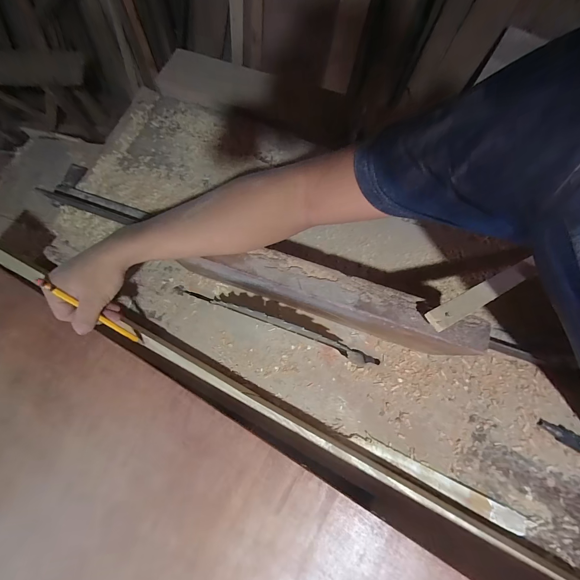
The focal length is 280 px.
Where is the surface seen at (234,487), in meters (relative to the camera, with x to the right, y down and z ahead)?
(-0.069, 0.244, 0.344)

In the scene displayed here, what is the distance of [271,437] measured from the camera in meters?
0.411

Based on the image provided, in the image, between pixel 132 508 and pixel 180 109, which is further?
pixel 180 109

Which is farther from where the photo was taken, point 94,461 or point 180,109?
point 180,109

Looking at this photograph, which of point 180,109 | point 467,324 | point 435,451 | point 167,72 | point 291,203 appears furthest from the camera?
point 167,72

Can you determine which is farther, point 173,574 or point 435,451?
point 435,451

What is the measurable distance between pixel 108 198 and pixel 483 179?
645 millimetres

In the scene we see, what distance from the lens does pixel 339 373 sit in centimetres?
47.3

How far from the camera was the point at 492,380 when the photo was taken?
466 millimetres

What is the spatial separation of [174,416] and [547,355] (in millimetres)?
606

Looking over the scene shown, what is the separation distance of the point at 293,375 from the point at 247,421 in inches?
4.07

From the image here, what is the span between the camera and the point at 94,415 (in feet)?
1.251

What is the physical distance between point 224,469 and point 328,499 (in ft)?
0.427

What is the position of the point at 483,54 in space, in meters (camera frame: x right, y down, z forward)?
(0.675, -0.822, 0.972)

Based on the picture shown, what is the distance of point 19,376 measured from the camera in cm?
40.8

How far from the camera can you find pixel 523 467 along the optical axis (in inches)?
17.09

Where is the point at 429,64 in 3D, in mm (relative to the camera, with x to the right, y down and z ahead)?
(482, -780, 964)

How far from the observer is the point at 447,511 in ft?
1.248

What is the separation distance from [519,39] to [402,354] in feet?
3.843

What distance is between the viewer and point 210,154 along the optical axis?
0.598 m

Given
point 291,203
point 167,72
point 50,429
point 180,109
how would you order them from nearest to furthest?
point 291,203 → point 50,429 → point 180,109 → point 167,72

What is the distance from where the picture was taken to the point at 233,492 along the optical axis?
13.52 inches

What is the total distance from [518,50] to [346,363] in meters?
1.222
